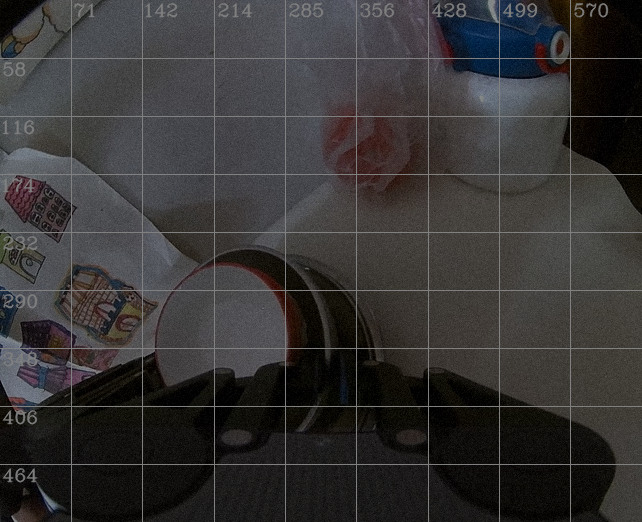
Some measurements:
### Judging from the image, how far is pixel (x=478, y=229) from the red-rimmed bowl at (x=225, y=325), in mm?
176 millimetres

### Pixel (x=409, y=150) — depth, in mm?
176 millimetres

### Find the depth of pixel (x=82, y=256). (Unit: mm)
180 millimetres

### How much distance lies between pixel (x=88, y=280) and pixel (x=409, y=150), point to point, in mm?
271 millimetres

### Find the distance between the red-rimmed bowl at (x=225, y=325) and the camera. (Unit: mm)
142 millimetres

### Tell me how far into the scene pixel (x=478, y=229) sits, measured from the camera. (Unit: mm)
189 millimetres

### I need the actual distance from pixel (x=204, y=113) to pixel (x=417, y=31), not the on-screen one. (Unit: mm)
145 millimetres

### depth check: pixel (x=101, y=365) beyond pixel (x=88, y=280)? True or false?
true

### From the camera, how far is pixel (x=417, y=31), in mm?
99 millimetres

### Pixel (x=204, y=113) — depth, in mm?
170 millimetres

